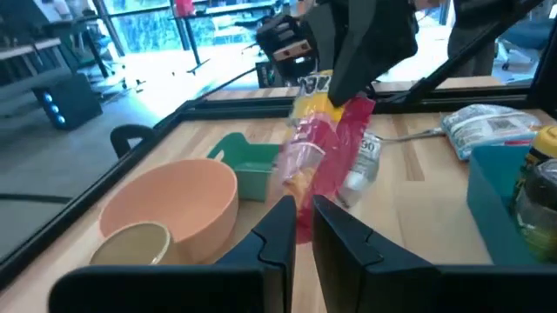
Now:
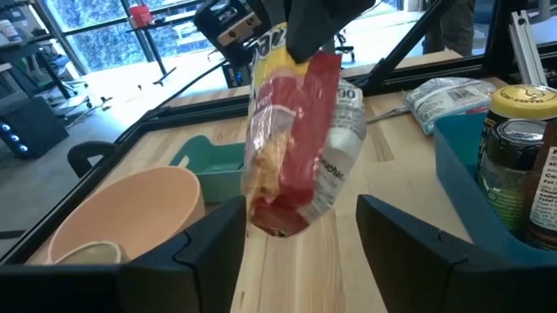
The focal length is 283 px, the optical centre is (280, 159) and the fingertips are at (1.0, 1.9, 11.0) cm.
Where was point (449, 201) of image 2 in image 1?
[477, 229]
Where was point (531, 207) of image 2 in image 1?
out of view
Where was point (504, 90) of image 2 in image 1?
[550, 129]
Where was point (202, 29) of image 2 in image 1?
[261, 43]
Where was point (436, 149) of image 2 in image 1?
[470, 176]
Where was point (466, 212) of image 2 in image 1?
[493, 243]
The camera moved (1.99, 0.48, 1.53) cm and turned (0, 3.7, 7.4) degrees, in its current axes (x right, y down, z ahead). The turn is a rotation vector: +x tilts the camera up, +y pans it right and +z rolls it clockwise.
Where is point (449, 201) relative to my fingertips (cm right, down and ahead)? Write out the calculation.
Match in image 1: (477, 229)
Lens distortion: small
Corrected for the turn = (477, 229) rotated by (0, -3.7, -7.4) degrees = (458, 202)
Parallax in x = 458 - 449 = 9 px, too small to triangulate
Depth ≈ 30.4 cm
Right of the camera ≈ 18.4 cm
Down from the camera ≈ 4.6 cm
Offset = (right, down, depth) - fingertips = (18.4, 4.6, 30.4) - (1.0, 1.9, 11.0) = (17.4, 2.7, 19.4) cm
If I closed now, would that point be between the fingertips? no
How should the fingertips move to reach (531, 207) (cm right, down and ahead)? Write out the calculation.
Match in image 1: out of view, so can't triangulate
Depth ≈ 20.7 cm
Right of the camera ≈ 18.6 cm
Down from the camera ≈ 3.6 cm
Offset = (right, down, depth) - fingertips = (18.6, 3.6, 20.7) - (1.0, 1.9, 11.0) = (17.6, 1.7, 9.7) cm
If I closed now, would that point be between the fingertips? no
